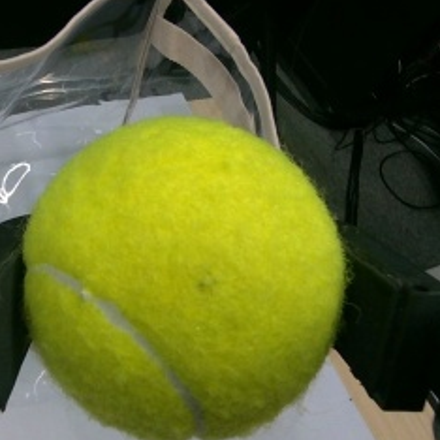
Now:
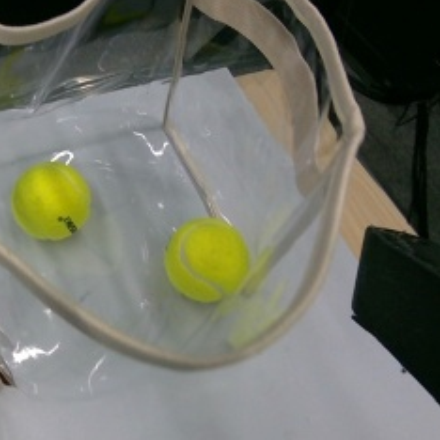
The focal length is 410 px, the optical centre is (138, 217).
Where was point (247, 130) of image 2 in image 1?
hidden
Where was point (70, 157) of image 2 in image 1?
[27, 168]
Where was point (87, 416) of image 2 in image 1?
[31, 421]
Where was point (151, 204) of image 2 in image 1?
hidden
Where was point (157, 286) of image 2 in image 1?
hidden
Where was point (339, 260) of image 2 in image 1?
hidden
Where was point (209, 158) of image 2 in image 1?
hidden
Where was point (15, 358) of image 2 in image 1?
out of view
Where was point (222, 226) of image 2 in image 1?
hidden
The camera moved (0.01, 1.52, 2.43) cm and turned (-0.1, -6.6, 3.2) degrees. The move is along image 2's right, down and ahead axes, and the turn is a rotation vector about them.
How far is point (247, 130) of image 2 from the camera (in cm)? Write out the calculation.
Match in image 1: hidden, so can't triangulate
Depth: about 46.2 cm
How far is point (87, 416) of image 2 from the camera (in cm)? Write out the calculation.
Match in image 1: (31, 421)
Lens distortion: small
Corrected for the turn = (31, 421) rotated by (0.1, 6.6, -3.2) degrees = (91, 420)
Shift in x = 91 - 87 = 4 px, too small to triangulate
Depth: about 30.3 cm
